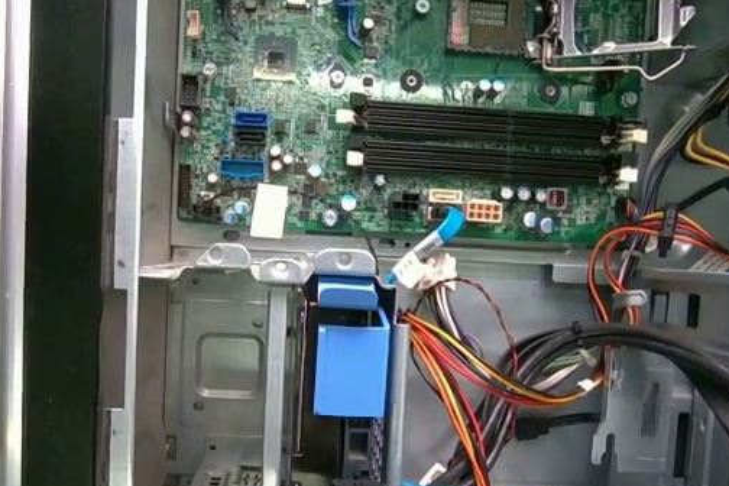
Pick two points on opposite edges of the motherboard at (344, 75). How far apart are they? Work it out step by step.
Physical span ~ 24.3 cm
Opposite edges: (181, 69), (638, 88)
Span in the image = sqrt((638 - 181)**2 + (88 - 69)**2) = 457 px
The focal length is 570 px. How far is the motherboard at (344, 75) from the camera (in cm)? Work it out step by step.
Distance = focal length * physical span / span in the image = 570 * 24.3 / 457 = 30.3 cm
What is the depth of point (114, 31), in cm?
14.5
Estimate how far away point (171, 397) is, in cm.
31.7
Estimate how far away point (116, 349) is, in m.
0.152
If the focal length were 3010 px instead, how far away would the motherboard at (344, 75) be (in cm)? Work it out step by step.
Distance = focal length * physical span / span in the image = 3010 * 24.3 / 457 = 160.1 cm
